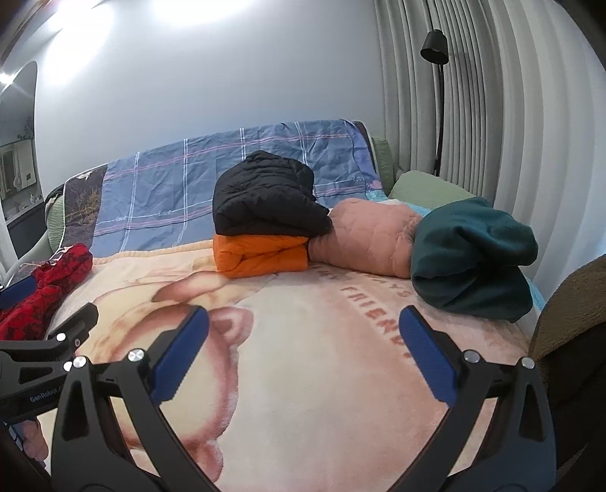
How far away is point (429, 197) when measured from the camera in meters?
0.952

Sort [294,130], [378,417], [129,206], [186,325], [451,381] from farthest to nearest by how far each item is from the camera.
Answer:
[294,130]
[129,206]
[378,417]
[186,325]
[451,381]

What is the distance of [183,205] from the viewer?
1.023m

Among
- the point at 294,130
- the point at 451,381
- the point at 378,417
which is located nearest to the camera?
the point at 451,381

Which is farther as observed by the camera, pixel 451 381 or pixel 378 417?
pixel 378 417

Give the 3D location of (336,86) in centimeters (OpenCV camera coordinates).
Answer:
(21.0, -102.3, 127.1)

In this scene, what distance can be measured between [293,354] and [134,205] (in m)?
1.126

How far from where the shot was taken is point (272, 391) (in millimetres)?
261

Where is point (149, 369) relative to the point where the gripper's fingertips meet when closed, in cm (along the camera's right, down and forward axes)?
(-5.6, 0.8, -6.8)

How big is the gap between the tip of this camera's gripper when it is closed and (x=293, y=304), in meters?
0.305

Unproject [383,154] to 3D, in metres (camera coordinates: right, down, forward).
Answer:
(0.487, -0.543, 1.308)

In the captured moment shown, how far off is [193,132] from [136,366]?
4.639ft

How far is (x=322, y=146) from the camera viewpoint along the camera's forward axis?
119.3 cm

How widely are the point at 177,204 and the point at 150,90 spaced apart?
80.9cm

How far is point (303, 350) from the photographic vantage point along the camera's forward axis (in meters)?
0.322

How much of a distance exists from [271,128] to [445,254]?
113.2 centimetres

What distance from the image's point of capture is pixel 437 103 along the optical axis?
3.161ft

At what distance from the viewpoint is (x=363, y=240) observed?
52.3 cm

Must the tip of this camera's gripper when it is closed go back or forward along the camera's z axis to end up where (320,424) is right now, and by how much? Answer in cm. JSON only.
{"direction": "forward", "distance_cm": 8.1}

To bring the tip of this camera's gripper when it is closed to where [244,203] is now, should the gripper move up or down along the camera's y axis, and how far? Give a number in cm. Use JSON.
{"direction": "up", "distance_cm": 11.8}

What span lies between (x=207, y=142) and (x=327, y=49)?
995 millimetres

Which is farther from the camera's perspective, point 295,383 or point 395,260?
point 395,260

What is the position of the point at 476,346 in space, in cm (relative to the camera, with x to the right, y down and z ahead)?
(27.5, 16.4, 27.1)

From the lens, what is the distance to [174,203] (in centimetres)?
101.7

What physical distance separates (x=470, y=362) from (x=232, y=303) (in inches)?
16.75

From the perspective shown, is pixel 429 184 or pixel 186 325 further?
pixel 429 184

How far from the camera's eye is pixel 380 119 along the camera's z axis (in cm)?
144.2
